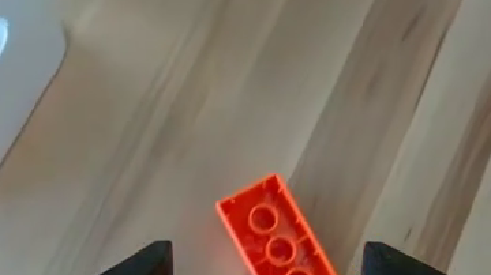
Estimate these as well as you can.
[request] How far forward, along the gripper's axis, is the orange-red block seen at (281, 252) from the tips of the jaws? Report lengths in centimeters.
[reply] 7.6 centimeters
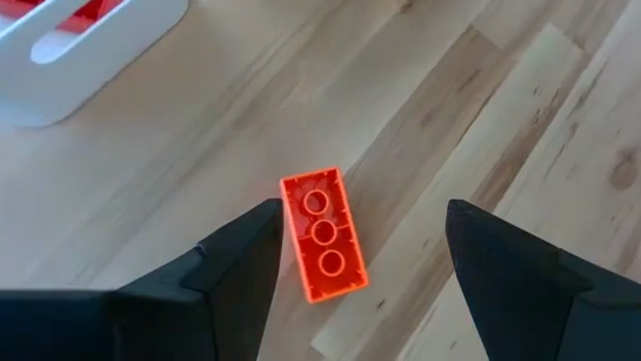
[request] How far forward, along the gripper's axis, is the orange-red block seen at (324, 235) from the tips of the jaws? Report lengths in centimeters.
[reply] 7.5 centimeters
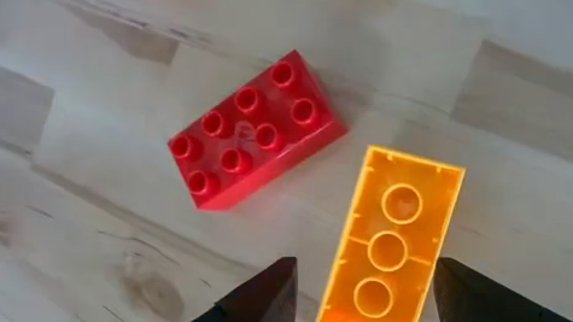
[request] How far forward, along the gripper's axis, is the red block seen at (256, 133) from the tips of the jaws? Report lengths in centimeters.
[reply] 4.5 centimeters
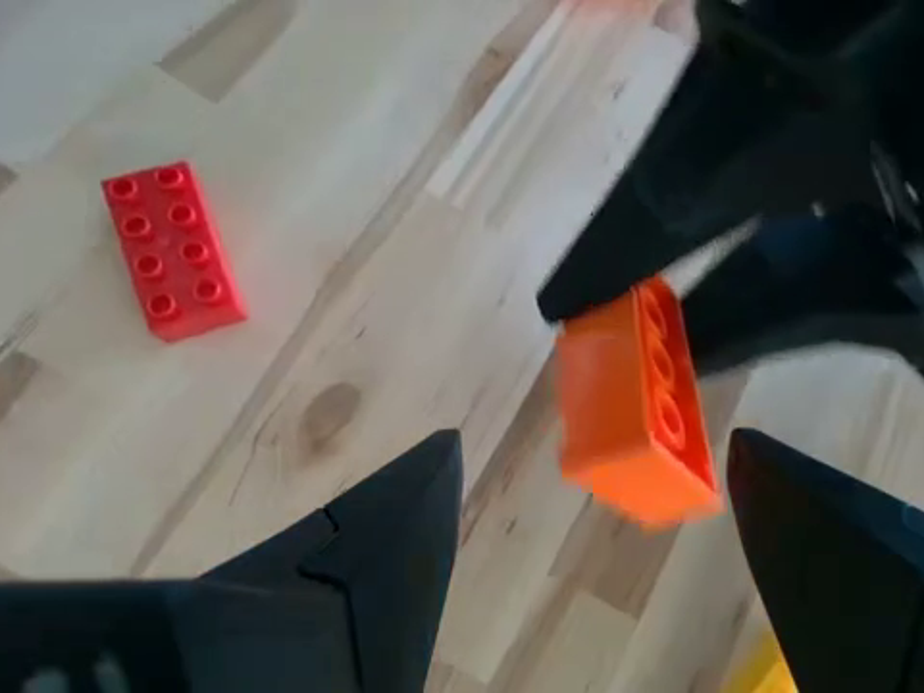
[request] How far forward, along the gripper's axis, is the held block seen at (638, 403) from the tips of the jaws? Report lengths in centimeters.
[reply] 3.2 centimeters
